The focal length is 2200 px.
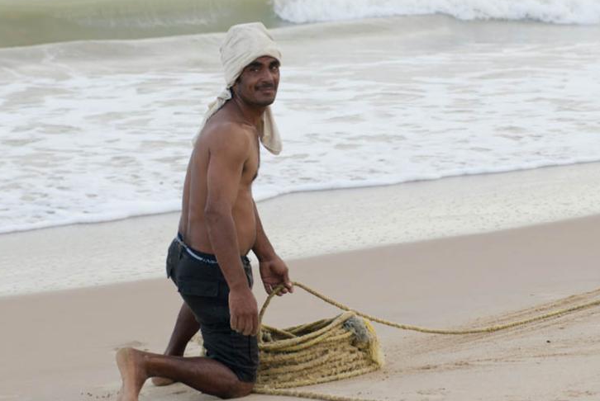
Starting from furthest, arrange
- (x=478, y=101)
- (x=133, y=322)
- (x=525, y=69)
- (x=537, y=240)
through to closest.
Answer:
(x=525, y=69), (x=478, y=101), (x=537, y=240), (x=133, y=322)

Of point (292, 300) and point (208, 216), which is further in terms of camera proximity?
point (292, 300)

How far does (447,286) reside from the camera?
10665 millimetres

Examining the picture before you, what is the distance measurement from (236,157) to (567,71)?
711 inches

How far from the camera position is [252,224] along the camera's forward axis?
779cm

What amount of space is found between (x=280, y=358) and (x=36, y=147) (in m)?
9.74

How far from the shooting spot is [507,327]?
8.69 m

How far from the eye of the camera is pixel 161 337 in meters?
9.39

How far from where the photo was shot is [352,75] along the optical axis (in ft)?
81.8

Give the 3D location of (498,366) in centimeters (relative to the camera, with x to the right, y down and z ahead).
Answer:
(67, 56, 738)

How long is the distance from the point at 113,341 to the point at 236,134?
7.20 ft

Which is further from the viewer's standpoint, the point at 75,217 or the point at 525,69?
the point at 525,69

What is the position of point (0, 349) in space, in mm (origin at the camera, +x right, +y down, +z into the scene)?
(-1242, 618, 9124)

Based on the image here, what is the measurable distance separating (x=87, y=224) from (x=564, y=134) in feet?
19.4

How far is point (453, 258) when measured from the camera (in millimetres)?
11516

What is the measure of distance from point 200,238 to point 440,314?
233 centimetres

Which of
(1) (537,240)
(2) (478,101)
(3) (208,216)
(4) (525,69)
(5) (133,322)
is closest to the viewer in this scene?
(3) (208,216)

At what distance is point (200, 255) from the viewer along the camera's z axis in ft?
24.8

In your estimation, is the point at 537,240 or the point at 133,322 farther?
the point at 537,240

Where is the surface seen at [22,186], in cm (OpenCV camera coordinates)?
(-188, -9, 1489)

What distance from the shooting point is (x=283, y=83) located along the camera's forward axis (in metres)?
24.0

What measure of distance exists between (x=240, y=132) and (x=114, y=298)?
3173mm

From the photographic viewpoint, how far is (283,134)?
18.4 metres
